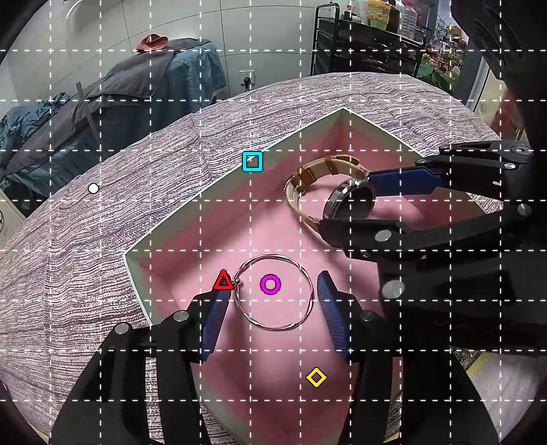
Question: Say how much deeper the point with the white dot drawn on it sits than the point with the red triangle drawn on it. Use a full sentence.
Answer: The extra depth of the point with the white dot drawn on it over the point with the red triangle drawn on it is 9.3 cm.

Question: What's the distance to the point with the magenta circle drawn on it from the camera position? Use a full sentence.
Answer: From the viewpoint of this photo, the point with the magenta circle drawn on it is 13.6 cm away.

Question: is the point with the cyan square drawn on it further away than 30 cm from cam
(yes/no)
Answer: No.

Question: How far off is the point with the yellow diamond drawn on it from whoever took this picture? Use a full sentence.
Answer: Relative to the camera, the point with the yellow diamond drawn on it sits at a depth of 10.3 cm.

